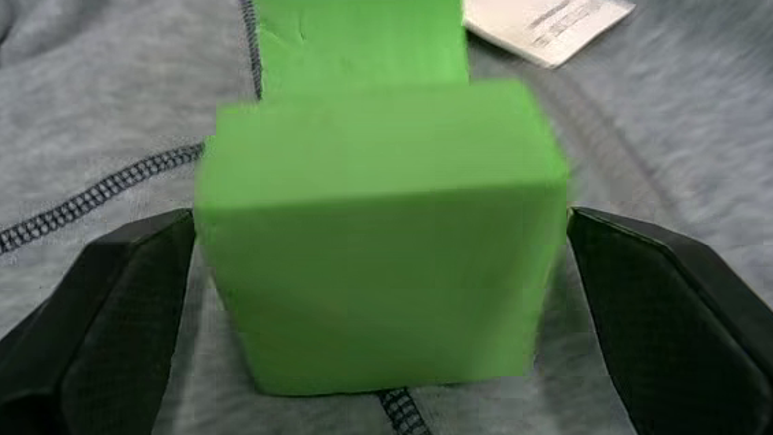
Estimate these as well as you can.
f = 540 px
Starting at the thin white paper tag at pixel <534, 14> in the picture, which direction, left or right, leads horizontally to the green block at pixel <382, 230>?

left

Cropping slivers off the image's lower edge, which object is lost sooner, the thin white paper tag at pixel <534, 14> or the green block at pixel <382, 230>?

the green block

To push the green block at pixel <382, 230> away from the thin white paper tag at pixel <534, 14>, which side of the green block at pixel <382, 230> does my hand go on, left or right, from the camera's view?

right

Suppose the green block at pixel <382, 230> and the thin white paper tag at pixel <534, 14> were shifted, keeping their distances from the camera, so it looked straight through both. Which would be at the back, the thin white paper tag at pixel <534, 14> or the green block at pixel <382, 230>?

the thin white paper tag

